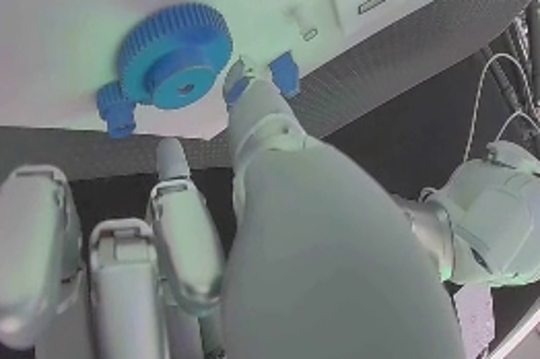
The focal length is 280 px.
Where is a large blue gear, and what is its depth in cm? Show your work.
Location: (172, 58)
Edges: (159, 11), (189, 101)
Size in pixels = √((189 − 159)² + (101 − 11)²) = 95 px
Actual size ≈ 4.4 cm
Distance = focal length × actual size / size in pixels = 280 × 4.4 / 95 = 13.0 cm
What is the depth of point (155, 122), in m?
0.214
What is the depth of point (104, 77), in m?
0.130
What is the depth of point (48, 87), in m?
0.113
